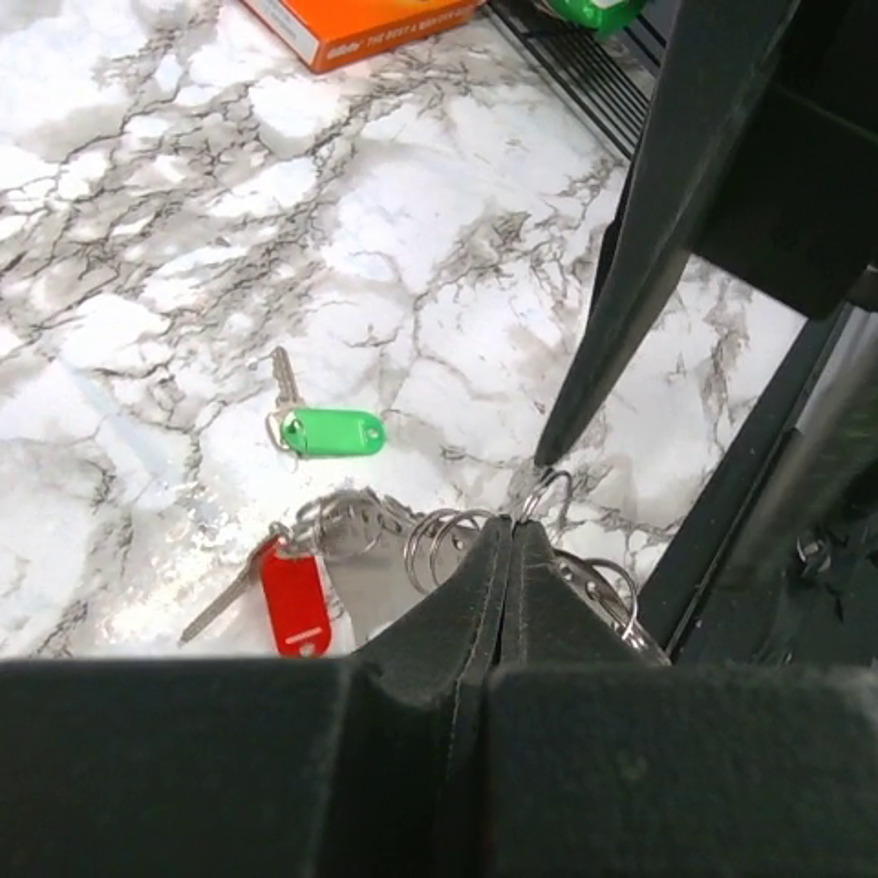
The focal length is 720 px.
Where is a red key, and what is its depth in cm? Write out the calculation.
Pixel: (291, 580)
Opposite edges: (268, 607), (323, 595)
Apparent size = sqrt((323 - 268)^2 + (607 - 595)^2) = 56 px
True size: about 2.1 cm
Distance = focal length * true size / apparent size = 720 * 2.1 / 56 = 27.0 cm
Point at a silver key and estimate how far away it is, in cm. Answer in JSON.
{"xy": [251, 575], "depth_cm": 28.5}
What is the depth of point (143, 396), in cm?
29.3
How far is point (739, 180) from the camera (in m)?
0.161
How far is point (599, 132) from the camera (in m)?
0.579
